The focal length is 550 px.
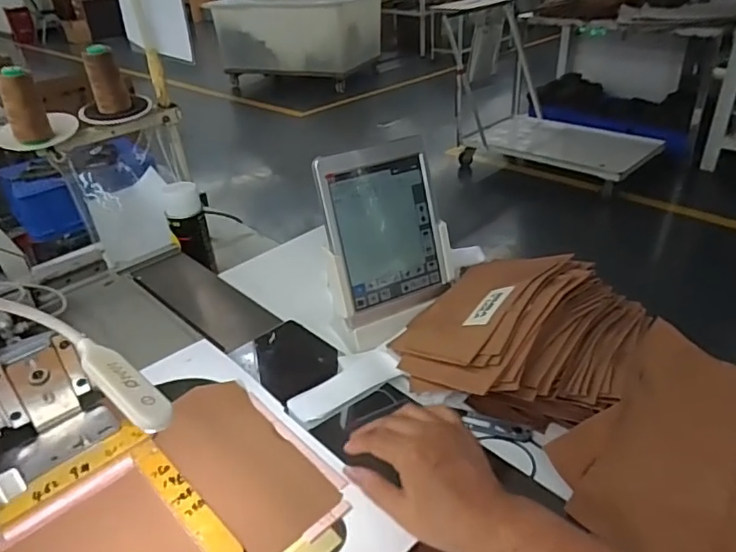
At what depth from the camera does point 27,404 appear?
1.805 feet

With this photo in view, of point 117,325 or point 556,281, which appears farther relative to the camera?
point 117,325

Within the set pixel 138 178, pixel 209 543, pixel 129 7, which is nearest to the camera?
pixel 209 543

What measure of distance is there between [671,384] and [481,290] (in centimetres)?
22.4

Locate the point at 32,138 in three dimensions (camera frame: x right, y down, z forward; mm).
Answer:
(-530, -217, 876)

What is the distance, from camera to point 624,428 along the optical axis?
1.779 ft

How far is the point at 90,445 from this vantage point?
0.55 meters

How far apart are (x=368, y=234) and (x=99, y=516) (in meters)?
0.40

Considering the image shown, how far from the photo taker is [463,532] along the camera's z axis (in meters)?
0.39

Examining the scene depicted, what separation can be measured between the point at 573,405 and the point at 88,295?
645 mm

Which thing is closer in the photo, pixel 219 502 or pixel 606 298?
pixel 219 502

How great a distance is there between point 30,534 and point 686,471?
0.59 meters

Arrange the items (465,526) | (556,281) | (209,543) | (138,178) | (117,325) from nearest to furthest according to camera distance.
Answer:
1. (465,526)
2. (209,543)
3. (556,281)
4. (117,325)
5. (138,178)

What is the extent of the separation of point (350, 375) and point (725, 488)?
0.38 metres

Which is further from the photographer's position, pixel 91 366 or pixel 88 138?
pixel 88 138

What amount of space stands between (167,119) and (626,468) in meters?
0.93

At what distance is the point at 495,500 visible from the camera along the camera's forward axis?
39.6 centimetres

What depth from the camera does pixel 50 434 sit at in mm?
568

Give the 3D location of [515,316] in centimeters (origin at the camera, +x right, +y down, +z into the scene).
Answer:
(14.8, 4.1, 56.0)

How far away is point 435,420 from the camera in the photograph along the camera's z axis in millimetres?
449

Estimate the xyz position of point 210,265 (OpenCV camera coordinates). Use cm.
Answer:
(-28.0, -1.9, 98.5)

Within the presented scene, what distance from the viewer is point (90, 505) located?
50.8 centimetres

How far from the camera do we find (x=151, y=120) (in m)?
1.01
